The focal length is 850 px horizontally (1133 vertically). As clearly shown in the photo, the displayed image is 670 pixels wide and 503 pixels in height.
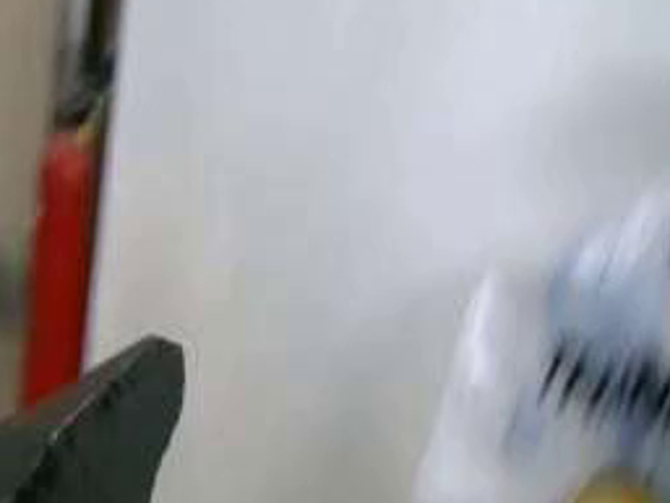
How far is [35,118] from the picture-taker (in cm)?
209.4

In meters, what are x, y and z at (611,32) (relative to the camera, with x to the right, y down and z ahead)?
(0.157, -0.093, 0.470)

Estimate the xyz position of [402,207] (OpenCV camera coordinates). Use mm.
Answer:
(50, -23, 606)

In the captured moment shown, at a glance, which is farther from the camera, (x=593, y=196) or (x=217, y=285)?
(x=217, y=285)

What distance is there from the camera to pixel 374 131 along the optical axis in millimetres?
639

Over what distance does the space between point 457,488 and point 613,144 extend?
170 millimetres

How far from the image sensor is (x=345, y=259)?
658 millimetres

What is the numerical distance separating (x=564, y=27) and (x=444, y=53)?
10.4cm

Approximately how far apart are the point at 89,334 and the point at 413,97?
1.991 feet

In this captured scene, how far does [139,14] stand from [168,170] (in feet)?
0.537

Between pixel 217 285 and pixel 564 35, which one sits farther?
pixel 217 285

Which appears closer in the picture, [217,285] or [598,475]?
[598,475]

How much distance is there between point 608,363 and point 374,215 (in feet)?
0.814

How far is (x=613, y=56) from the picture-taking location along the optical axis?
0.469 metres

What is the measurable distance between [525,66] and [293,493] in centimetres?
33.1

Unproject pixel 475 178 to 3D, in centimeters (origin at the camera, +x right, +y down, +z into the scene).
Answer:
(9.3, -3.5, 54.9)

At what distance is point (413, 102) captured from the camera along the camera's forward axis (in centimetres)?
60.5

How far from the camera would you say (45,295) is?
1.133 meters

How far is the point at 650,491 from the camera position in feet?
1.351

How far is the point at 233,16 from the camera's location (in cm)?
81.5

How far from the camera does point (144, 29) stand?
0.973 m
